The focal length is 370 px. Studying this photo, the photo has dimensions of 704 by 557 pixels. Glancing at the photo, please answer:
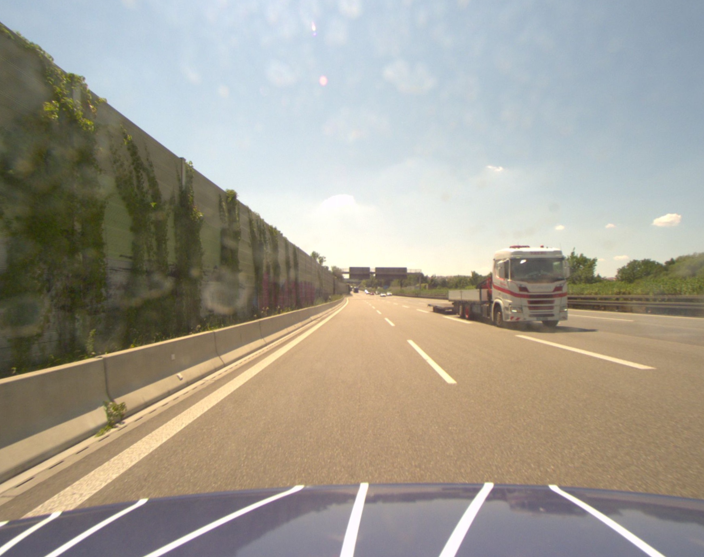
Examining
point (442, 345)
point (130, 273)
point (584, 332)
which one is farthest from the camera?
point (584, 332)

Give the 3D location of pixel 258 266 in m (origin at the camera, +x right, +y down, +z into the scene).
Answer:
(-4.49, -0.51, 17.97)

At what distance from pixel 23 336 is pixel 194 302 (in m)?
5.46

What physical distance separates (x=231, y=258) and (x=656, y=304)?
23682 mm

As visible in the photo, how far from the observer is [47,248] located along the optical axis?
617 centimetres

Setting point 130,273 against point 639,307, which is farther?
point 639,307

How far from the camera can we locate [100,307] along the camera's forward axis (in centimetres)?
728

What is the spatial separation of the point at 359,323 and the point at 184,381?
14949mm

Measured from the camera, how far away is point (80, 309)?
6.89 m

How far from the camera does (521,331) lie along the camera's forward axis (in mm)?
15257

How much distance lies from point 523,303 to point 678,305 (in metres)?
11.2

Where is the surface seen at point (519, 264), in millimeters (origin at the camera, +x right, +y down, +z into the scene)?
(7826, -593, 16998)

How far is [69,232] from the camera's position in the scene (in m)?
6.70

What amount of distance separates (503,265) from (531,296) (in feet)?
6.28

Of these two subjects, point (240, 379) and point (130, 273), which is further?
point (130, 273)

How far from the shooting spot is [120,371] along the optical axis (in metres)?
5.13

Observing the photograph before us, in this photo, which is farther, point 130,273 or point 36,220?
point 130,273

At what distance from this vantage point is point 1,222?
18.1 feet

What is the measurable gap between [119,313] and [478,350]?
30.1ft

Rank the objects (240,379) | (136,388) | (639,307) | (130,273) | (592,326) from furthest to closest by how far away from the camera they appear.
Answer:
(639,307)
(592,326)
(130,273)
(240,379)
(136,388)

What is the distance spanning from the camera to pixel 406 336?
14.6m

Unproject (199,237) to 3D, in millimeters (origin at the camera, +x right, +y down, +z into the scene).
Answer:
(-4816, -1247, 11936)

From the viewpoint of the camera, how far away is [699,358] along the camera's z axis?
8.35 metres
